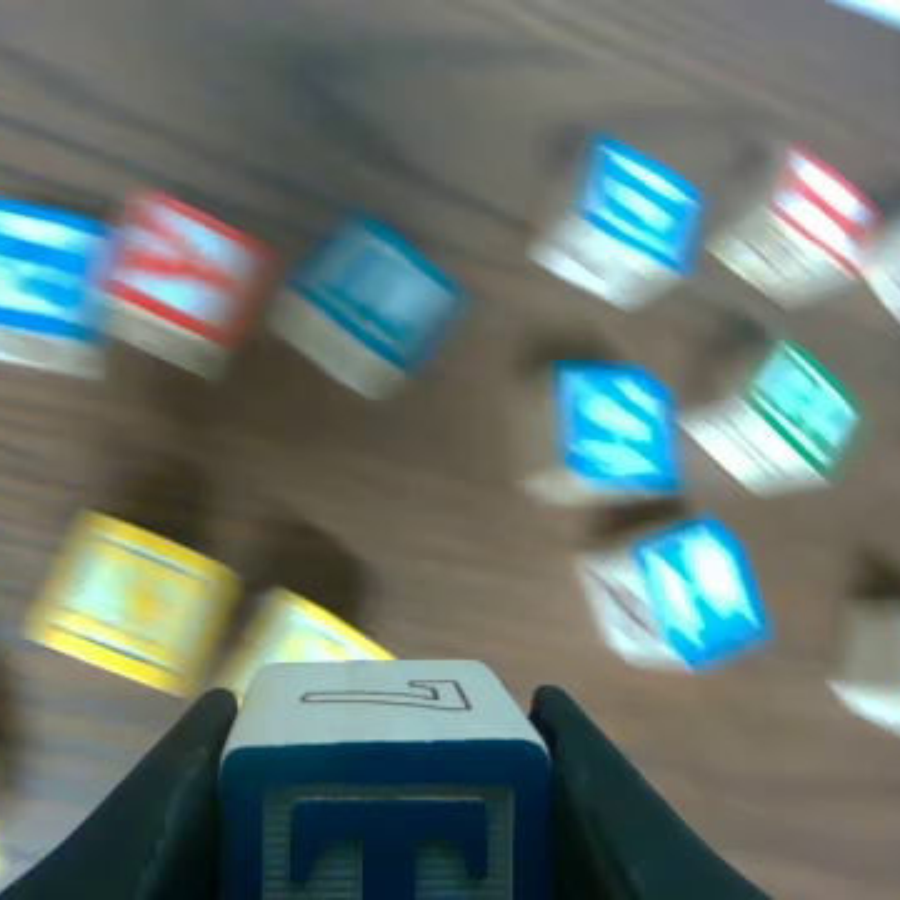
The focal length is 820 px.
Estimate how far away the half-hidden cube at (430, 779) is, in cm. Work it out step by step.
True size ≈ 3.0 cm
Edge pixels: (221, 779), (548, 779)
Size in pixels = 548 − 221 = 327 px
Distance = focal length × true size ÷ size in pixels = 820 × 3.0 ÷ 327 = 7.5 cm
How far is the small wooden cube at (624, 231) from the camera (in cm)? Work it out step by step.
True size ≈ 4.2 cm
Edge pixels: (593, 292), (661, 164)
Size in pixels = √((661 − 593)² + (292 − 164)²) = 145 px
Distance = focal length × true size ÷ size in pixels = 820 × 4.2 ÷ 145 = 23.8 cm
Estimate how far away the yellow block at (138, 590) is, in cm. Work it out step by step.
True size ≈ 3.0 cm
Edge pixels: (108, 667), (160, 537)
Size in pixels = √((160 − 108)² + (667 − 537)²) = 140 px
Distance = focal length × true size ÷ size in pixels = 820 × 3.0 ÷ 140 = 17.6 cm
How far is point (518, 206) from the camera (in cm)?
26.1
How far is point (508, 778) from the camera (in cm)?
7.3
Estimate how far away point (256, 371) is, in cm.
22.6
